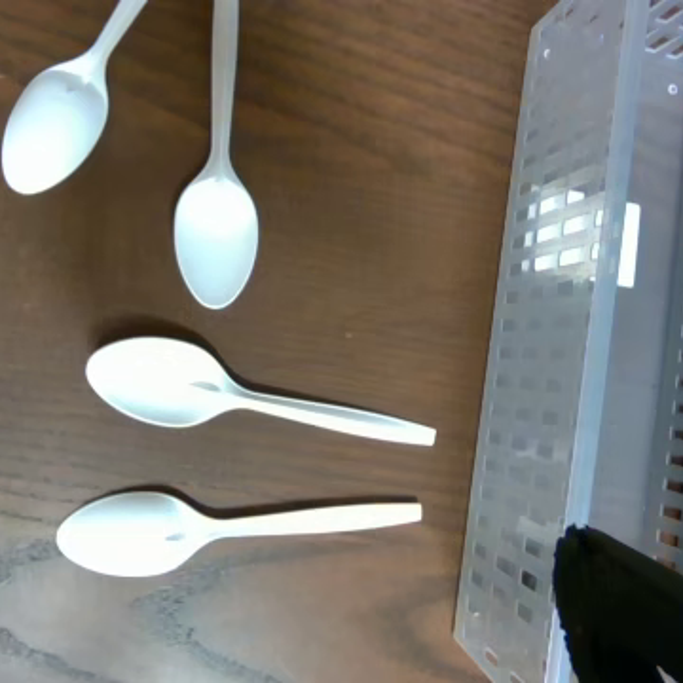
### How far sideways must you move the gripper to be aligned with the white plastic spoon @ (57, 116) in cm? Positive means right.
-8.5

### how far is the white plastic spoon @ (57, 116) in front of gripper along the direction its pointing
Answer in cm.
20.6

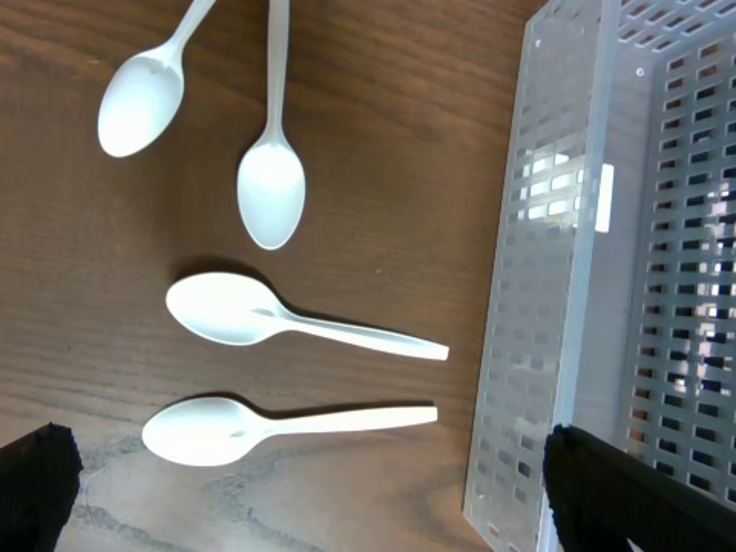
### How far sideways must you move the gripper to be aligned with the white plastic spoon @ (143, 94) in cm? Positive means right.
-8.5

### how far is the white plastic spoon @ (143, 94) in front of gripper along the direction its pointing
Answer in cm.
20.6

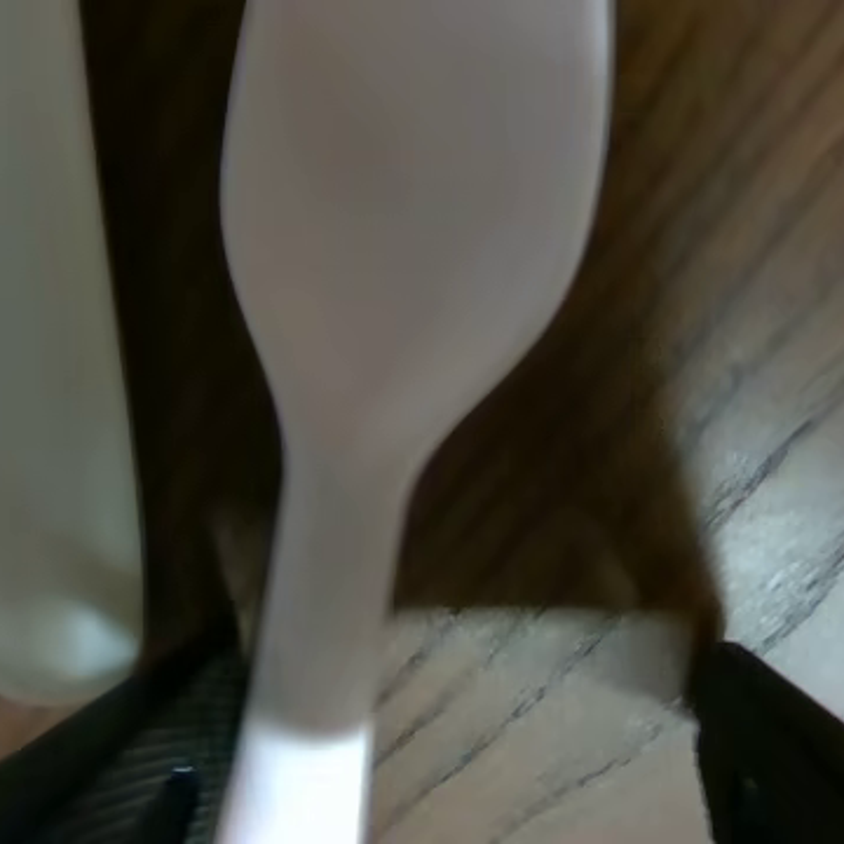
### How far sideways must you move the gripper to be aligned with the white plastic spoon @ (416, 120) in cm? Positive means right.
-0.4

